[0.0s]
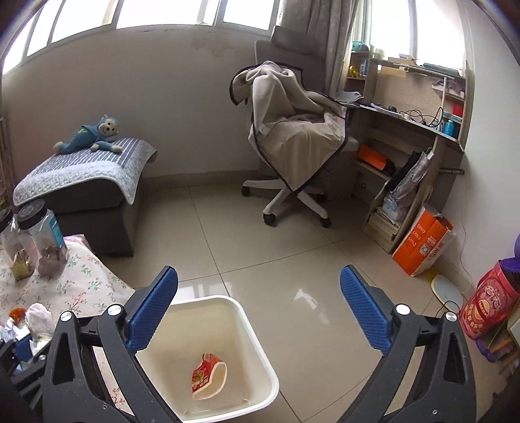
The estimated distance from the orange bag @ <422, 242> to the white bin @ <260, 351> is 921 millimetres.
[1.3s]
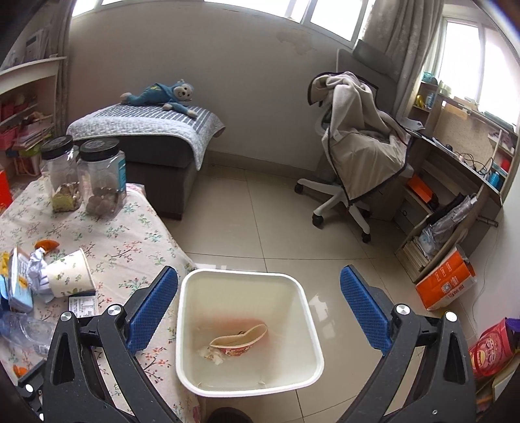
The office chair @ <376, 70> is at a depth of 879 millimetres.
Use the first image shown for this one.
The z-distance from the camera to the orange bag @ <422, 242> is 730 millimetres.
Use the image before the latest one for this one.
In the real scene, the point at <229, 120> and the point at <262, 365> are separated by 1242 millimetres, point to point.
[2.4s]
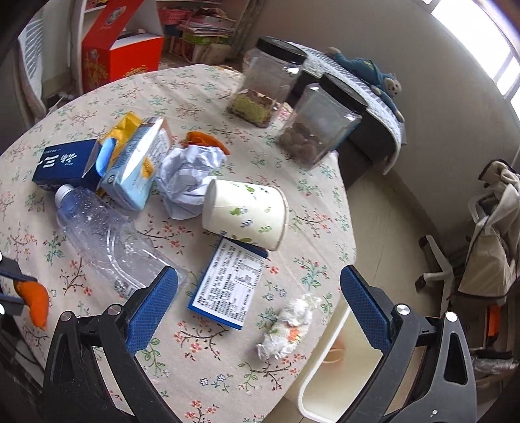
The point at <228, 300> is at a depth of 180 millimetres.
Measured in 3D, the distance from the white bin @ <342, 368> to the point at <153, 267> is 465 millimetres.
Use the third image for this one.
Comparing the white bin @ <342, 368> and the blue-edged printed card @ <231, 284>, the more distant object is the white bin.
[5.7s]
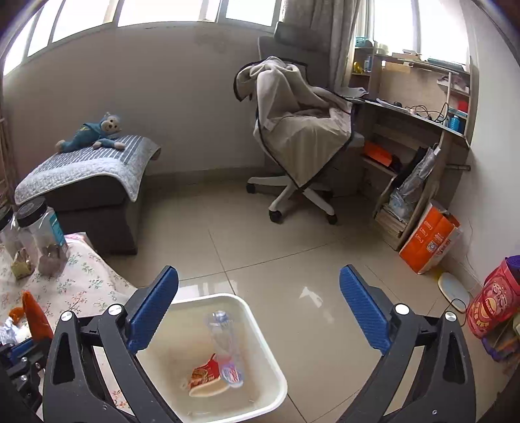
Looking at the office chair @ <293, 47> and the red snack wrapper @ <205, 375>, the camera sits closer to the red snack wrapper.
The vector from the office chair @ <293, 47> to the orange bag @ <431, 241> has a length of 1305 millimetres.
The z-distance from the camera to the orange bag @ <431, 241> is 692 millimetres.
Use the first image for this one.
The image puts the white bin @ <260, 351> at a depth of 259 millimetres.
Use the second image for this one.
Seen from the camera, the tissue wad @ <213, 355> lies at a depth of 401 millimetres.
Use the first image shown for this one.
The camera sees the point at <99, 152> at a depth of 588 millimetres.
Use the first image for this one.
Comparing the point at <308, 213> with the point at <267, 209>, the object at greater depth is the point at <308, 213>.
